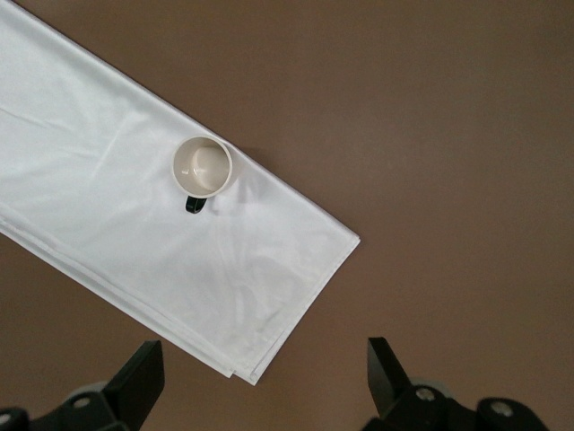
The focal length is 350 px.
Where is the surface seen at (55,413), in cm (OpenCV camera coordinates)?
(-6.7, 5.6, 9.8)

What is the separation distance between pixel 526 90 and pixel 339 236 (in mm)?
397

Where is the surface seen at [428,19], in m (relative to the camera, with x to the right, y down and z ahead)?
(0.230, -0.327, 0.569)

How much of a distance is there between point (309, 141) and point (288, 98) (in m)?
0.081

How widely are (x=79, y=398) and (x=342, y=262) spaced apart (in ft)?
1.727

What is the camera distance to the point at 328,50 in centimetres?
57.6

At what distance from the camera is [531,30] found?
56.7 centimetres

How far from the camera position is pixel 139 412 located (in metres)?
0.127

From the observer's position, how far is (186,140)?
0.545 metres

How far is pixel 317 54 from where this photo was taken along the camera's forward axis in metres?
0.577

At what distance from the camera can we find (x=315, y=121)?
58.8 cm

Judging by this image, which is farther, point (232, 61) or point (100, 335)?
point (100, 335)

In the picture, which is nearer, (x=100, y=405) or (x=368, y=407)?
(x=100, y=405)

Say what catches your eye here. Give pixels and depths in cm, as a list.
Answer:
- mug (203, 166): 59.7 cm
- folded white cloth (107, 180): 60.6 cm

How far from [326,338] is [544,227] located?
1.406 ft

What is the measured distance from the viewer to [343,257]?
60.5cm

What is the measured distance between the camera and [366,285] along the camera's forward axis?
0.614 m

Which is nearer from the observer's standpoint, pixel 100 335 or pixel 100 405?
pixel 100 405
